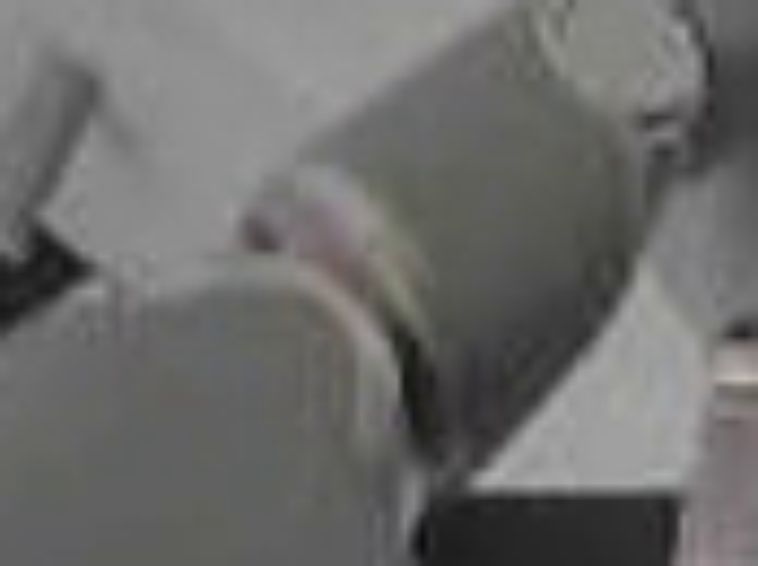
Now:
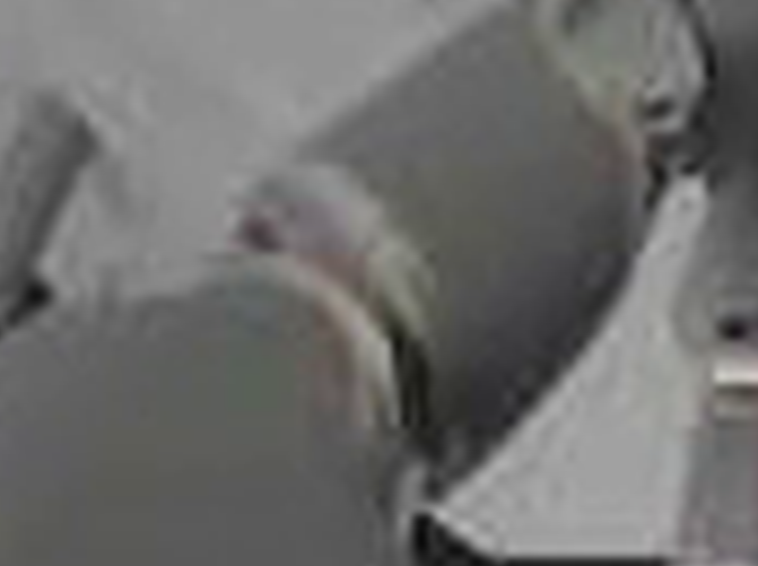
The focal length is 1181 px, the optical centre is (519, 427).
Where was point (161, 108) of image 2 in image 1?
[164, 61]
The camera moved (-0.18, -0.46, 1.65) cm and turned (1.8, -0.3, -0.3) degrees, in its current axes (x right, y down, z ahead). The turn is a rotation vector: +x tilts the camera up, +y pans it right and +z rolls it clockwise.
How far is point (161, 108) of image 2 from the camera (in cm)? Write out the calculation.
Same point in image 1: (164, 61)
Lens distortion: too large to triangulate
Depth: about 21.9 cm
